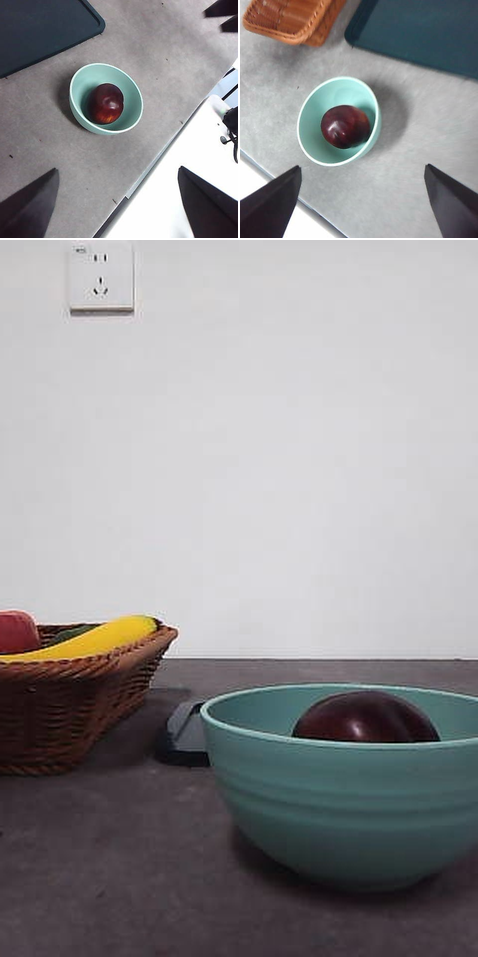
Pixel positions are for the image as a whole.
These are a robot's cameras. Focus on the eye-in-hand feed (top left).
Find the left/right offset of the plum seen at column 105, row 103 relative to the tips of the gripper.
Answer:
2 centimetres left
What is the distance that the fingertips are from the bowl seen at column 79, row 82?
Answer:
26 centimetres
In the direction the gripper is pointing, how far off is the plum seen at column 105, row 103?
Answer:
22 centimetres
